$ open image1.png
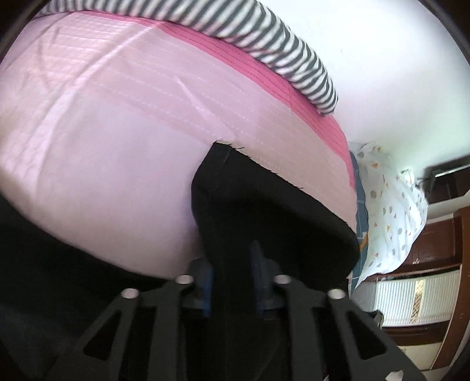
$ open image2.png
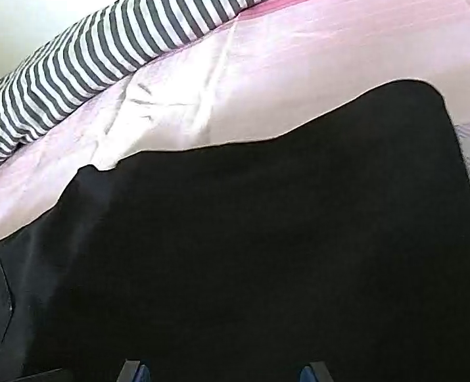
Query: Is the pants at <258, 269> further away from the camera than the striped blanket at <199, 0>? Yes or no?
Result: no
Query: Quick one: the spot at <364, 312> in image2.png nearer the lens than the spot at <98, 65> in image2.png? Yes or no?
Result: yes
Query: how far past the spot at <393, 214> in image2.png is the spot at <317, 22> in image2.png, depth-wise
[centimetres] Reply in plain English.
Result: The spot at <317, 22> in image2.png sits 18.0cm further back.
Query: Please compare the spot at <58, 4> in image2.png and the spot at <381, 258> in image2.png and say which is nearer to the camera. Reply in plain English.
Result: The spot at <381, 258> in image2.png, by the look of it.
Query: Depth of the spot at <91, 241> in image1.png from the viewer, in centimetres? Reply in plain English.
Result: About 8.0cm from the camera.
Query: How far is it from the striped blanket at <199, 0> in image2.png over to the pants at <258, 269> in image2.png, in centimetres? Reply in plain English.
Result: Just about 35.4cm.
